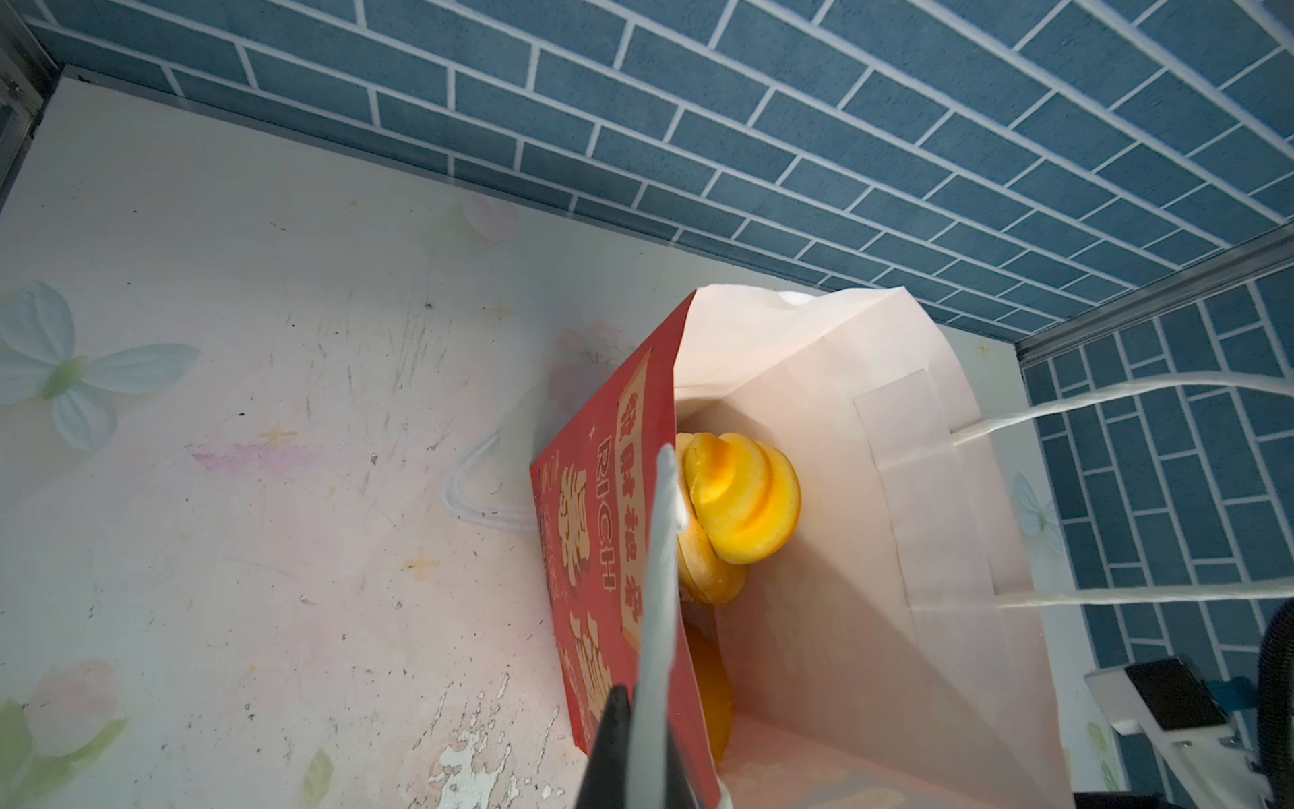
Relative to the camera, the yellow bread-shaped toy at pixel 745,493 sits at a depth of 24.8 centimetres.
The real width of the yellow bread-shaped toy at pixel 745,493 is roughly 5.8 centimetres.
